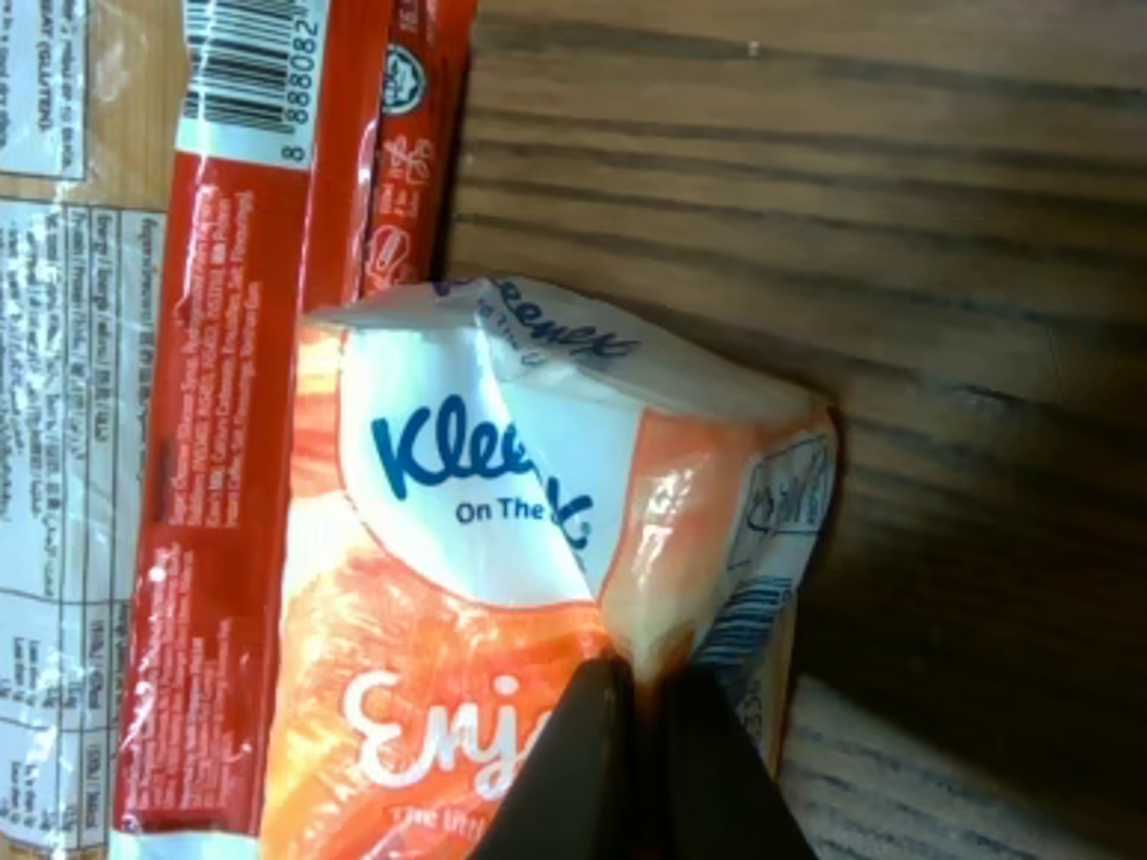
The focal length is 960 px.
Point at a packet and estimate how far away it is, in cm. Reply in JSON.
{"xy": [564, 475], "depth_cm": 8.7}
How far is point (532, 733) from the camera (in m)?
0.092
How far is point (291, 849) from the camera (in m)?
0.105
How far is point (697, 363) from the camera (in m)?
0.095
